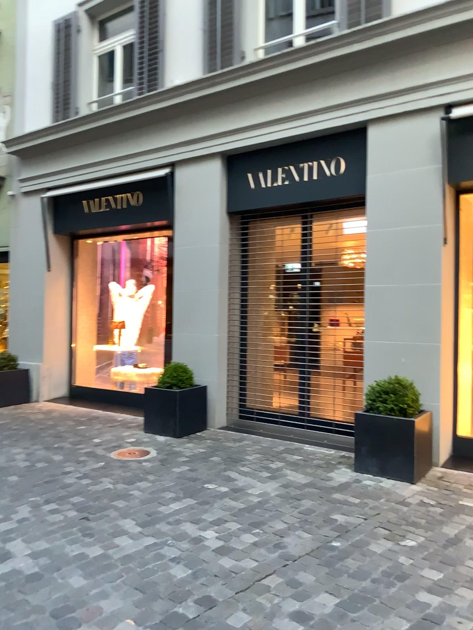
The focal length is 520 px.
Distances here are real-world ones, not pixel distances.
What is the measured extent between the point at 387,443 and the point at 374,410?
0.88ft

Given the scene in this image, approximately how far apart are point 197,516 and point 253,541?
51cm

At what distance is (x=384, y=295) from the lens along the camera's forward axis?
484 cm

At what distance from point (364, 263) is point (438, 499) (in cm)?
221

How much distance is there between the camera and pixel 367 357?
4969 mm

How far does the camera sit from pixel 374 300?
16.0 feet

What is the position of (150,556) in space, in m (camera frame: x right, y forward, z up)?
(-0.46, 2.84, -1.34)

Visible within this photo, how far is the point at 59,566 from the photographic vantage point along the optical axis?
2.73 meters

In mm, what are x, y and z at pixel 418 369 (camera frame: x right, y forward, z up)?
(1637, 4684, -545)

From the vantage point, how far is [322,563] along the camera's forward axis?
2.76 meters

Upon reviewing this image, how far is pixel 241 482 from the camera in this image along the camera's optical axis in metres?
4.08

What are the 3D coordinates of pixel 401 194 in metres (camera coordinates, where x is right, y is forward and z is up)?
(1.51, 4.77, 1.04)

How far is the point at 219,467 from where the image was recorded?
14.7 feet

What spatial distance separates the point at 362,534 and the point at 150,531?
1.27 m

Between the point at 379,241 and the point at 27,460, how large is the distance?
3762mm

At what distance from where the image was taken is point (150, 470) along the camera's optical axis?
14.4ft

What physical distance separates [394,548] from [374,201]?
3094 mm

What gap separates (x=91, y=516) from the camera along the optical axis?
3381 mm
